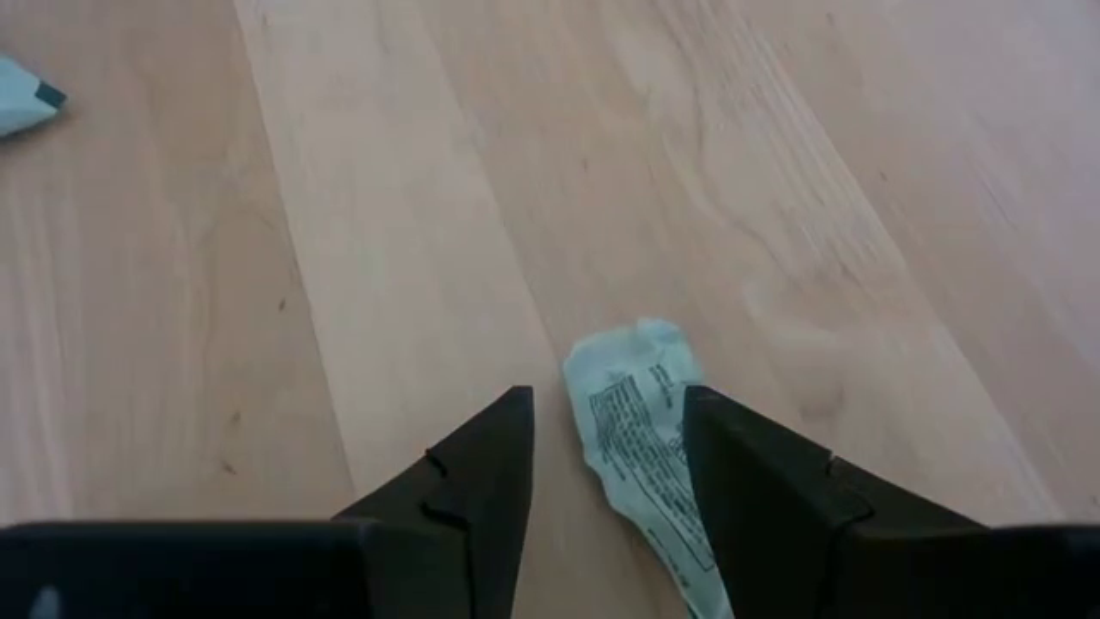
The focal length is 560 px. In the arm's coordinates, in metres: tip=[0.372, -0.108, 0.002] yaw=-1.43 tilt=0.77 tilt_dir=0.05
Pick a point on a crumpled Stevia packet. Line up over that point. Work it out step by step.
Crumpled Stevia packet: at (640, 451)
Spot straight below the gripper: (601, 414)
Gap right in the picture ≈ 0.008 m
Gap up in the picture ≈ -0.007 m
Picture right, in the arm's axes = (cos(yaw), sin(yaw)) = (cos(-1.43), sin(-1.43)) = (0.140, -0.990)
Picture up, in the arm's axes = (-sin(yaw), cos(yaw)) = (0.990, 0.140)
Move = gap right × picture right + gap up × picture up = 0.008 × (0.140, -0.990) + (-0.007) × (0.990, 0.140) = (-0.006, -0.009) m
Target = tip + move = (0.372, -0.108) + (-0.006, -0.009) = (0.366, -0.117) m
Distance to move = √((-0.006)² + (-0.009)²) = 0.011 m
Lined up to begin with (within 0.02 m)? 0.011 < 0.02, so yes
